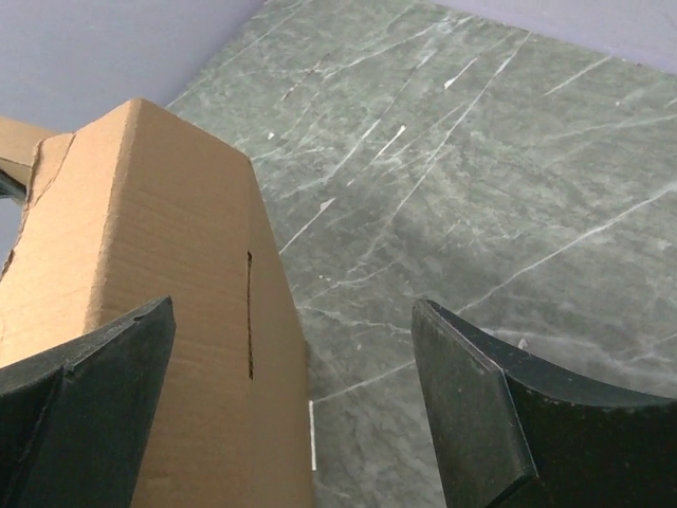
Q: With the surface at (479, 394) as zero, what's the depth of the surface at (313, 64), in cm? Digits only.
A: 58.3
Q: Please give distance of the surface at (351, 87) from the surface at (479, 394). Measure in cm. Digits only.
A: 57.2
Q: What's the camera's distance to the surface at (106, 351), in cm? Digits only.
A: 9.7
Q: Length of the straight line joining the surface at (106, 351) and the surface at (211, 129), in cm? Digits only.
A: 69.5
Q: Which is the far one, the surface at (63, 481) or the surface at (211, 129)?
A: surface at (211, 129)
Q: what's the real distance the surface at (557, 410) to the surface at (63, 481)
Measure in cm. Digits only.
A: 8.4
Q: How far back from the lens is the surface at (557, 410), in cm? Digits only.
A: 6.4
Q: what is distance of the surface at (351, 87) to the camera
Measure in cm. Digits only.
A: 60.8
